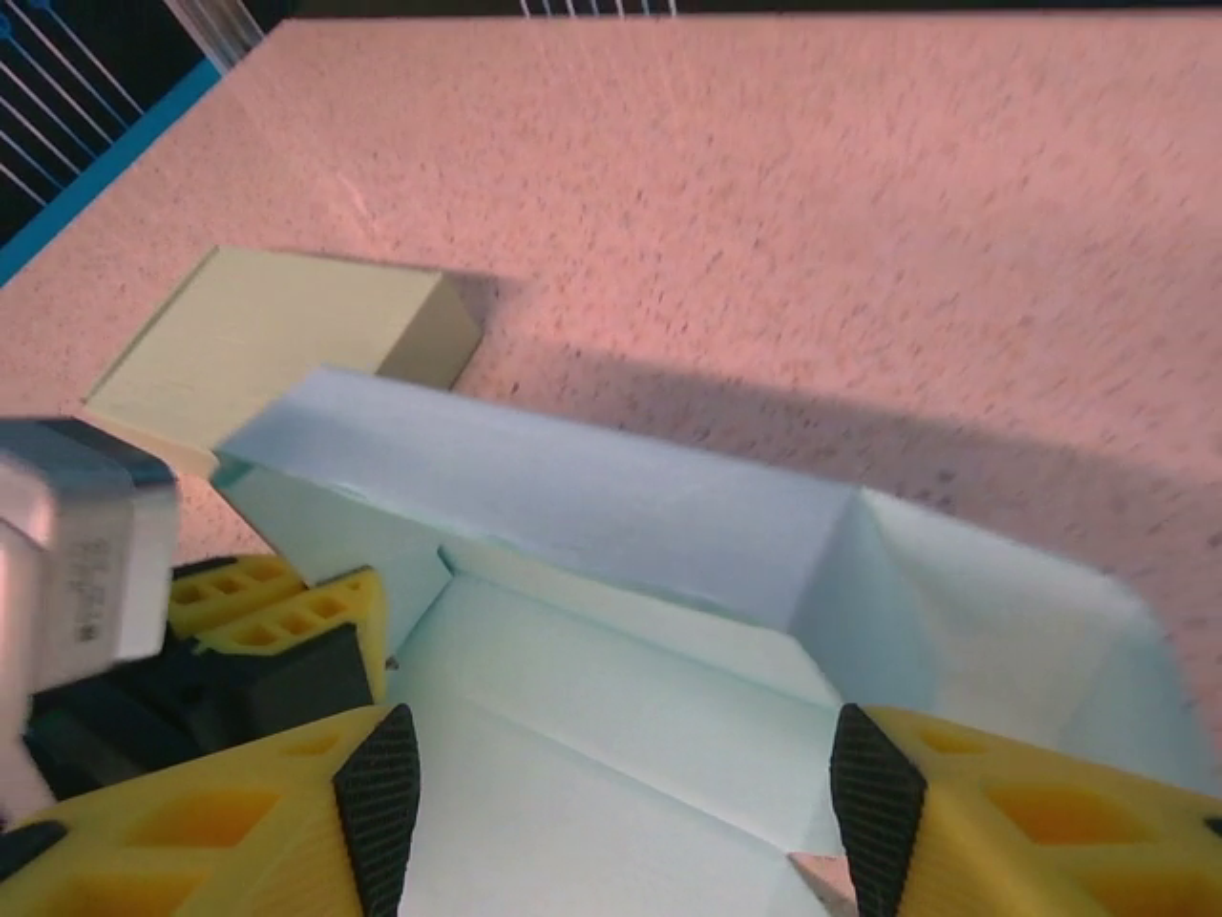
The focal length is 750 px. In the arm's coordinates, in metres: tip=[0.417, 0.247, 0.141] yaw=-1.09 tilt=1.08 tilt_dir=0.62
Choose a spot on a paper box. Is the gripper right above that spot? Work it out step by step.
Paper box: pixel (252, 319)
Spot straight below the gripper: (757, 867)
Gap right in the picture ~ -0.189 m
Gap up in the picture ~ 0.215 m
Picture right, in the arm's axes = (cos(yaw), sin(yaw)) = (cos(-1.09), sin(-1.09)) = (0.462, -0.887)
Picture up, in the arm's axes = (-sin(yaw), cos(yaw)) = (0.887, 0.462)
Move = gap right * picture right + gap up * picture up = -0.189 * (0.462, -0.887) + 0.215 * (0.887, 0.462) = (0.103, 0.267) m
New position = tip + move = (0.417, 0.247) + (0.103, 0.267) = (0.520, 0.514) m
Length of the move = sqrt(0.103**2 + 0.267**2) = 0.286 m
Lined up (within 0.02 m)? 0.286 >= 0.02, so no
